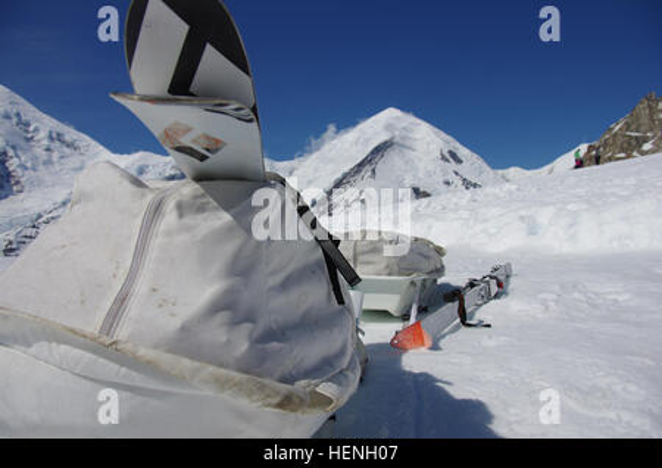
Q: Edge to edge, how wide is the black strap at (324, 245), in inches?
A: 1.1 in
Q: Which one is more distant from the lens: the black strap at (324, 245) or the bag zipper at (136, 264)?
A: The black strap
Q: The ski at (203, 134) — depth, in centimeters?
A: 53.8 cm
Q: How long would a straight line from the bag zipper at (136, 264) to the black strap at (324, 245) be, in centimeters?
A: 27.5 cm
